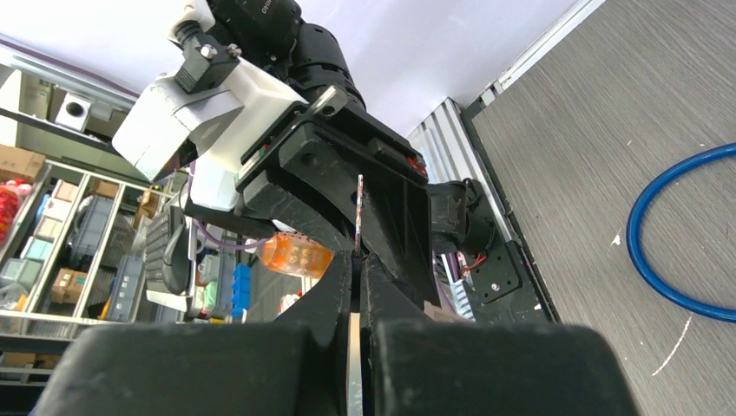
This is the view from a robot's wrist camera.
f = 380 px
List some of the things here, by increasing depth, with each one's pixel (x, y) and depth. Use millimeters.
blue hose: [638, 211], 415 mm
gray storage bin: [25, 272], 2926 mm
metal shelving rack: [36, 329], 2932 mm
cardboard box: [67, 288], 3034 mm
gray storage bin: [85, 240], 3322 mm
gray storage bin: [128, 278], 3325 mm
cardboard box: [99, 187], 3737 mm
gray storage bin: [227, 263], 3870 mm
cardboard box: [149, 201], 3956 mm

